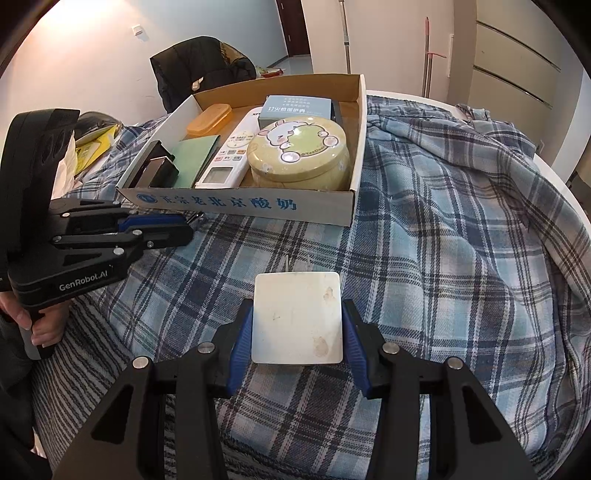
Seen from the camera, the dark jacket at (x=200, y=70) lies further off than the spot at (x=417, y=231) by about 83.0 centimetres.
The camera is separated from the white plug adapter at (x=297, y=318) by 10.7 centimetres.
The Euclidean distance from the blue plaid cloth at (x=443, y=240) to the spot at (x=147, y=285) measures 22.7 centimetres.
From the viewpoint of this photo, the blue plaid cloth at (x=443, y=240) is 12.8 centimetres away.
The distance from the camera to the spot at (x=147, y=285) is 15.8 centimetres.
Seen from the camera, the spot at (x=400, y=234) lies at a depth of 14.0 centimetres.
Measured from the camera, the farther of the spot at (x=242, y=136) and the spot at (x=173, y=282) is the spot at (x=242, y=136).
